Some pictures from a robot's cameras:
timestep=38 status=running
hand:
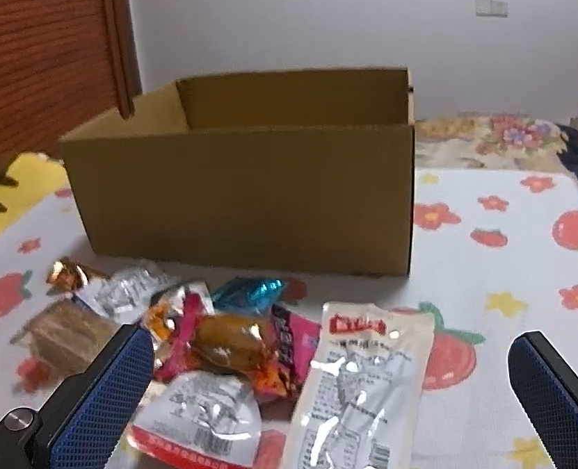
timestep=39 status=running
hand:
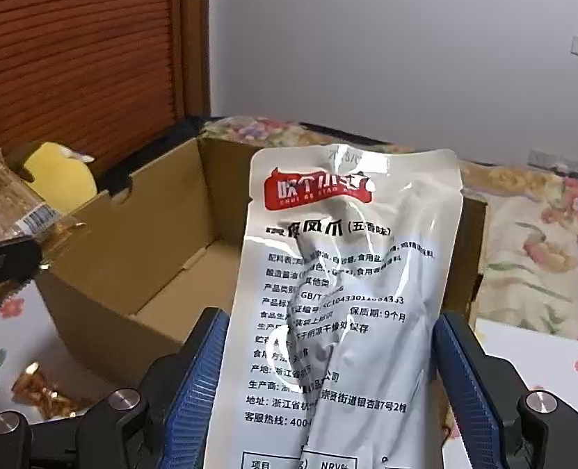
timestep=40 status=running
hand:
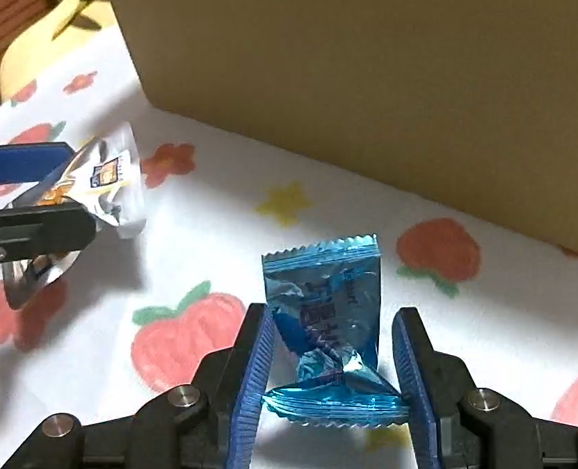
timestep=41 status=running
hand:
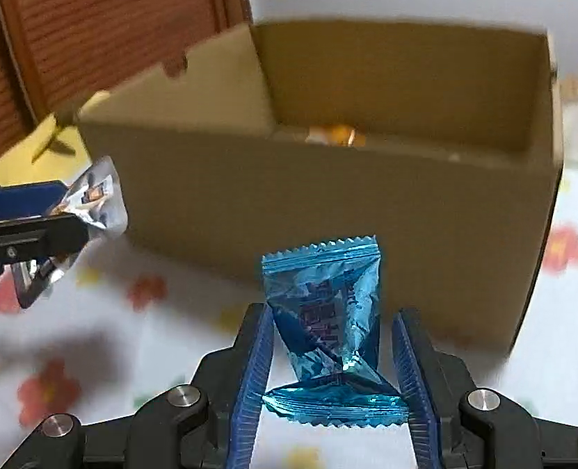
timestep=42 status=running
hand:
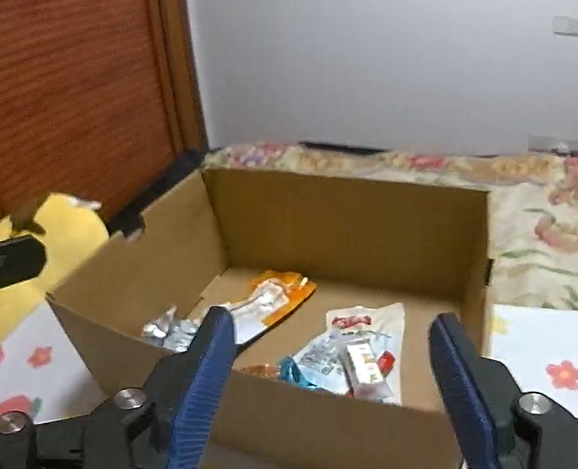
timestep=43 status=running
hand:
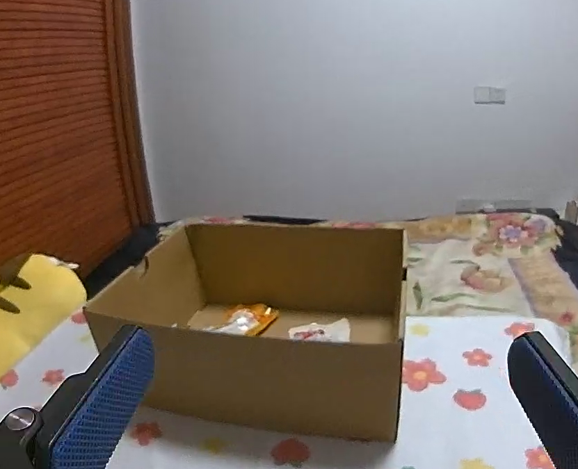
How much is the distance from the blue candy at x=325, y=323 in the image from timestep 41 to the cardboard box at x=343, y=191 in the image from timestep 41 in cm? 9.0 cm
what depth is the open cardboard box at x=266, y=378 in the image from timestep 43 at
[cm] 35.1 cm
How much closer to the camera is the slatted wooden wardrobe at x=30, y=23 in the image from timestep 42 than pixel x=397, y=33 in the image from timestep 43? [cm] 116.4 cm
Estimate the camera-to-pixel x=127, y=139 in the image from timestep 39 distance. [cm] 113.3 cm
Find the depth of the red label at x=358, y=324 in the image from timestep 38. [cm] 27.3 cm
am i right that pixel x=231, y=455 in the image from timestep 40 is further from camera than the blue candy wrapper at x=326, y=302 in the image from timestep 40 no
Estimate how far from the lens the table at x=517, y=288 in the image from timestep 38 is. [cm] 28.9 cm
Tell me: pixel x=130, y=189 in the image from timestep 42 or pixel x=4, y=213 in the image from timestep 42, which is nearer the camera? pixel x=4, y=213 in the image from timestep 42
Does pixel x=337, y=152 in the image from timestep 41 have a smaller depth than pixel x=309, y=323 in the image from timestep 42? yes
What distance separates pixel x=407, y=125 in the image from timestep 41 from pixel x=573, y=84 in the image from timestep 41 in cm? 101.0 cm
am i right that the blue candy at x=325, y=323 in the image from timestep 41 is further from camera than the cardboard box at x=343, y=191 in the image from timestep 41 no
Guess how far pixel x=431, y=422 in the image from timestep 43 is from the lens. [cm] 36.7 cm
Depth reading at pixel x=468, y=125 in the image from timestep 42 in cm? 192.6 cm
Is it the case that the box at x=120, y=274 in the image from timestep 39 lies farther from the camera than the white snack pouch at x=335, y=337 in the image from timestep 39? yes
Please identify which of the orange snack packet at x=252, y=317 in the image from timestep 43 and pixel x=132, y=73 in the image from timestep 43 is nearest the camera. the orange snack packet at x=252, y=317 in the image from timestep 43
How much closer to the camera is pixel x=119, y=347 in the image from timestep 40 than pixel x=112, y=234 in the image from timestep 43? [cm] 117.1 cm
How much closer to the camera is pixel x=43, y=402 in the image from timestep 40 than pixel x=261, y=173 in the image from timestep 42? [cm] 28.6 cm
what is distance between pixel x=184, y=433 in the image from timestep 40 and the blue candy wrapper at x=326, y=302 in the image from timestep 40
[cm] 5.5 cm
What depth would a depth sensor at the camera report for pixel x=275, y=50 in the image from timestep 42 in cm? 207.7 cm
